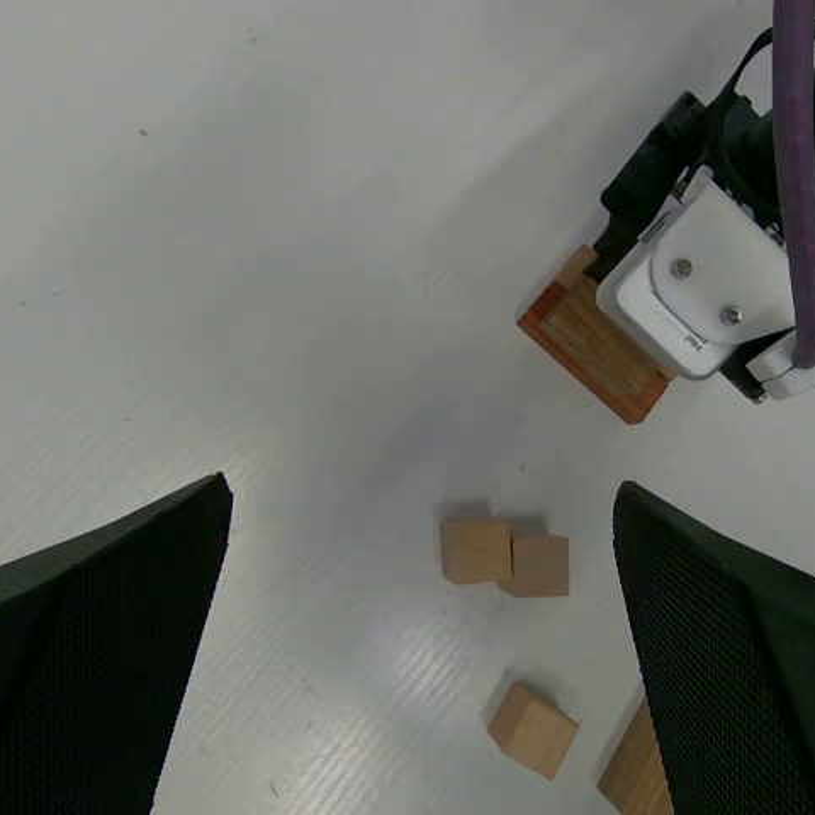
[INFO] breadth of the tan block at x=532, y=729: 3.9 centimeters
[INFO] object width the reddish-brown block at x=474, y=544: 3.4 centimeters
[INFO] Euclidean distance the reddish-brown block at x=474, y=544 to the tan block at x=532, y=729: 9.5 centimeters
